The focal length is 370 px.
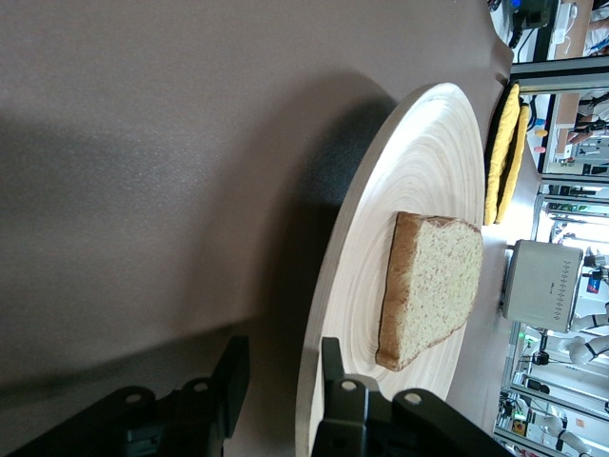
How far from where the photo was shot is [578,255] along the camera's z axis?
100.7cm

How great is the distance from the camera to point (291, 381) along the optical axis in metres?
0.214

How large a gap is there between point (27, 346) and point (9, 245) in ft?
0.096

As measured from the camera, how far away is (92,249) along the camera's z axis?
112 millimetres

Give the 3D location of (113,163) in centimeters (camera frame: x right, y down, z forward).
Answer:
(-6.0, -2.1, 11.4)

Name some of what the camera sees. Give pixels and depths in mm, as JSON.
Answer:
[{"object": "bread", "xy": [433, 286], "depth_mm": 296}]

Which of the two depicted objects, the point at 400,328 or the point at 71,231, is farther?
the point at 400,328

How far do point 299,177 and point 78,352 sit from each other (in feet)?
0.402

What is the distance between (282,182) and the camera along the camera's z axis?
182 mm

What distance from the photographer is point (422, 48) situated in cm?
30.5

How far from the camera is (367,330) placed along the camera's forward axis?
261 millimetres

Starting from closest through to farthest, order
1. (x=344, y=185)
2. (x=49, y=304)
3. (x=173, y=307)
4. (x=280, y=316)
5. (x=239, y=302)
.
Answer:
(x=49, y=304) < (x=173, y=307) < (x=239, y=302) < (x=280, y=316) < (x=344, y=185)

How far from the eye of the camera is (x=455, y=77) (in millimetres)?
391

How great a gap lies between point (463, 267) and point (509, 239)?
84.0cm

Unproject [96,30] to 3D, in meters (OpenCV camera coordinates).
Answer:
(-0.060, -0.057, 0.104)

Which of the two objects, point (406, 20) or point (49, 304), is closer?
point (49, 304)

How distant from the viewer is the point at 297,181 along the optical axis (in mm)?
191

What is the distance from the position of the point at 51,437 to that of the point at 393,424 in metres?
0.090
